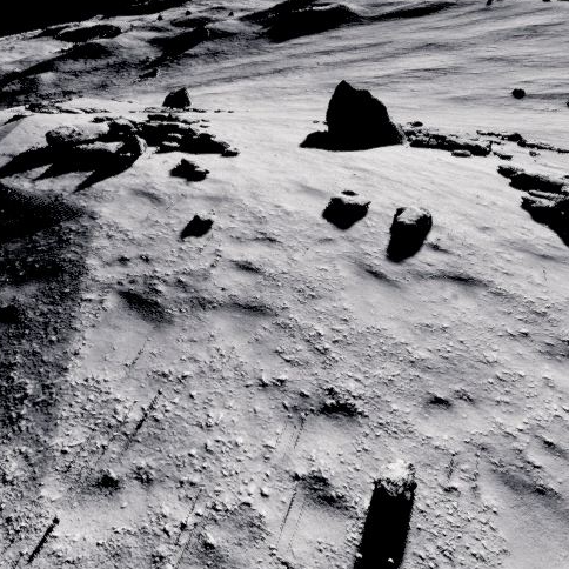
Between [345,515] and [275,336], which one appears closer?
[345,515]

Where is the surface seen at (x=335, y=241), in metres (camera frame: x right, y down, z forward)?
(1.11, -0.95, 8.16)

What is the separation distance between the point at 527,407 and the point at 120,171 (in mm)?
10616

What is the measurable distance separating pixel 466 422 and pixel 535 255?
5.36 m

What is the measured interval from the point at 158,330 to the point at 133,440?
1.73m

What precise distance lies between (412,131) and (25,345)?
65.0 feet

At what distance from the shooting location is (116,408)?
4916mm

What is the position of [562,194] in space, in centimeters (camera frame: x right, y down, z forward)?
(871, -284, 1159)

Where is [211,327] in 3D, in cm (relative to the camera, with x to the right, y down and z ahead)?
(-117, 67, 602)

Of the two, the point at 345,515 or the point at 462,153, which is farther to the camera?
the point at 462,153

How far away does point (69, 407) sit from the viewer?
4.90m

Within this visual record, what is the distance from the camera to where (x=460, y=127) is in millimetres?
25150

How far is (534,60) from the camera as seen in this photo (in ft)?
155

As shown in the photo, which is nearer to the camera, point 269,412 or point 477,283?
point 269,412

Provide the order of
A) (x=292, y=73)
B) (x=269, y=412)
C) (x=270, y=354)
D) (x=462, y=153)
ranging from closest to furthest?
(x=269, y=412) → (x=270, y=354) → (x=462, y=153) → (x=292, y=73)

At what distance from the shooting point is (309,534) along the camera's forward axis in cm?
394

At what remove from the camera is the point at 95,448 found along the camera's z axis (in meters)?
4.53

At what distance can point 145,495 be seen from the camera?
4.17m

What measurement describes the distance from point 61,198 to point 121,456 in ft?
23.3

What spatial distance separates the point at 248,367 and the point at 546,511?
150 inches

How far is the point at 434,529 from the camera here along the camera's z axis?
4.01 metres

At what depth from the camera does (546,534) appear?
401cm

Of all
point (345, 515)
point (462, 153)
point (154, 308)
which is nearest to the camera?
point (345, 515)
